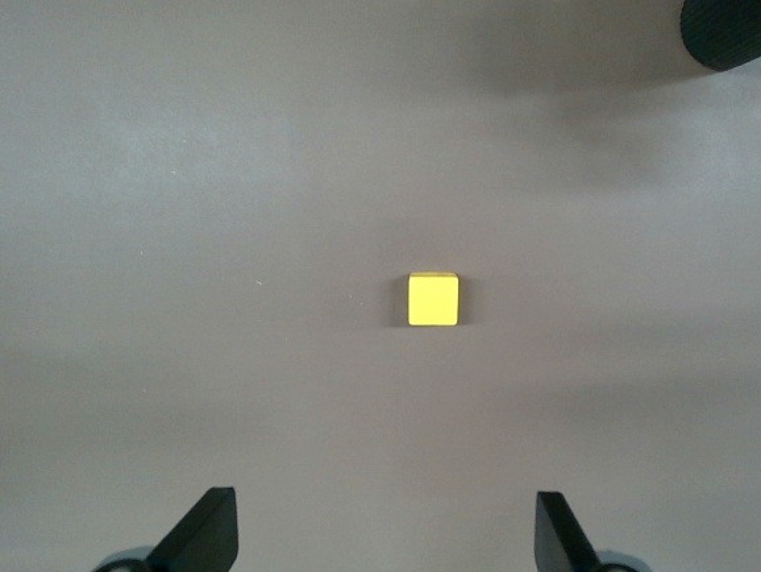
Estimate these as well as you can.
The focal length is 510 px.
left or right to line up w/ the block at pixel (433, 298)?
right

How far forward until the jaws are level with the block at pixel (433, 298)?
roughly 360 millimetres

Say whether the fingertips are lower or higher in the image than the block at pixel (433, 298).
lower

